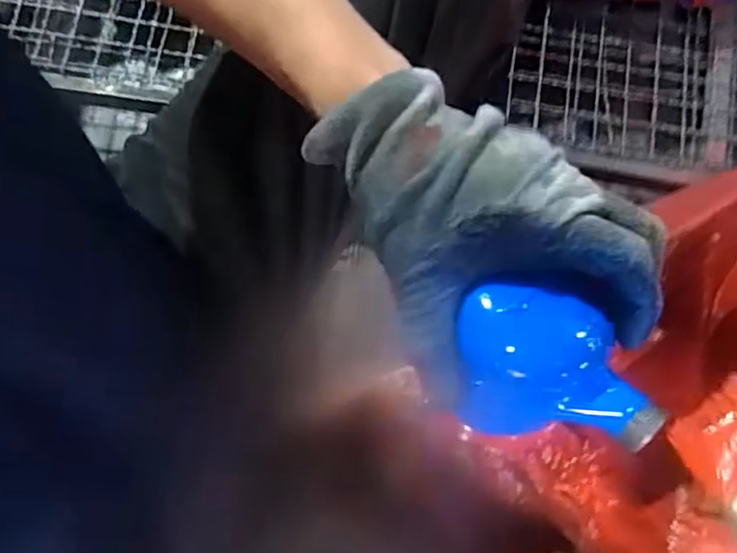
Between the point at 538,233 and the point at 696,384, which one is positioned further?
the point at 696,384

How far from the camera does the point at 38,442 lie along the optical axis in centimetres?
21.7

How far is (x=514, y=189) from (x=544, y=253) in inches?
1.11

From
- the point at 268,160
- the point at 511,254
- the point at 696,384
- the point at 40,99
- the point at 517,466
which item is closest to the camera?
the point at 511,254

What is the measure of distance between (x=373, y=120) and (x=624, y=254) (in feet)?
0.384

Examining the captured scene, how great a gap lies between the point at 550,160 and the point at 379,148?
0.072 metres

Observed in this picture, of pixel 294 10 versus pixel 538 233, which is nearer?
pixel 538 233

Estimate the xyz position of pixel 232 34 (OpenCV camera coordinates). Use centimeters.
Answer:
(-6.3, -11.3, 30.4)

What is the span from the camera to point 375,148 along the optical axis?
265 millimetres

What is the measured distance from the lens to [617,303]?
25.9 centimetres

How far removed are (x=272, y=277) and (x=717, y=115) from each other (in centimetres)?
59.7

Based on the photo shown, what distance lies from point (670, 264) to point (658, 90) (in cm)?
27.9

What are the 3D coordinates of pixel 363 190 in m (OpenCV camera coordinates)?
(-0.001, -0.036, 0.271)

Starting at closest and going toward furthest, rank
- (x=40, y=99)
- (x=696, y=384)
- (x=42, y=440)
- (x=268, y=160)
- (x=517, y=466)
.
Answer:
(x=42, y=440)
(x=40, y=99)
(x=268, y=160)
(x=696, y=384)
(x=517, y=466)

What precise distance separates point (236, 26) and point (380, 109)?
0.279 ft

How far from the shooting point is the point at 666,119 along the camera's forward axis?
28.59 inches

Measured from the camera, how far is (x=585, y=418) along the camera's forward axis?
10.28 inches

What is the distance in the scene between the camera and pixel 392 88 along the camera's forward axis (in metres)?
0.263

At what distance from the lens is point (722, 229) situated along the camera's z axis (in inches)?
22.63

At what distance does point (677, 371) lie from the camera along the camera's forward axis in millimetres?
595

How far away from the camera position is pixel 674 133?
2.371ft

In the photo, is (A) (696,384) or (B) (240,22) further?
(A) (696,384)

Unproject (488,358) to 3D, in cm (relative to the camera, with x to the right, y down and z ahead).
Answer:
(5.3, 3.6, 26.0)
